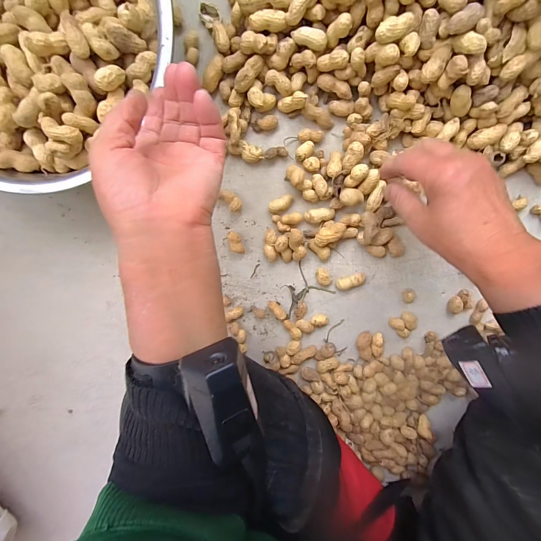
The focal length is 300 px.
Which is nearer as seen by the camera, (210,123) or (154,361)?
(154,361)

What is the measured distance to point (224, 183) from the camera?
338 millimetres

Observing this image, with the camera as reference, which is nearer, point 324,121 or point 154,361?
point 154,361

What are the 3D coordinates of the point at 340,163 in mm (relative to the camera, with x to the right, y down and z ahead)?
(75, -115, 317)

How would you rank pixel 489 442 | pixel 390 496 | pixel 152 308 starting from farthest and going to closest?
pixel 390 496, pixel 489 442, pixel 152 308

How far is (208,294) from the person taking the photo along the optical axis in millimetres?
185

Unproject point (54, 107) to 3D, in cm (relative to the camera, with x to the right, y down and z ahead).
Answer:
(-17.7, -13.3, 24.2)

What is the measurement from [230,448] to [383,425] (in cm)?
27.3

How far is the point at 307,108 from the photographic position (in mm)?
312

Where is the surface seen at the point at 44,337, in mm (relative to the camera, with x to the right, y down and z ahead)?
(-290, 87, 380)

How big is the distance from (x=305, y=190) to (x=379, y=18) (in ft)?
0.536

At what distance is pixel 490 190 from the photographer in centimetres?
21.0

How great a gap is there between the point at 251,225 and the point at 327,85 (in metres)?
0.166

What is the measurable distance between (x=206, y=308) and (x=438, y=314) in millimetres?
313

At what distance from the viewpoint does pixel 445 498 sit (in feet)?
0.955

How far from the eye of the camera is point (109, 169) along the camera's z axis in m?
0.165

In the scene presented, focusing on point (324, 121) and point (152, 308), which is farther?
point (324, 121)

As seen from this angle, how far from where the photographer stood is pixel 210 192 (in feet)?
0.608

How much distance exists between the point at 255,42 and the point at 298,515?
439 mm

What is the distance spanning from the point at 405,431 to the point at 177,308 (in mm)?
360

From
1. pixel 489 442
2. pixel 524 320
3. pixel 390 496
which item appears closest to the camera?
pixel 524 320

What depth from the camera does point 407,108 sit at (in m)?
0.298

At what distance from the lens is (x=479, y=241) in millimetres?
205
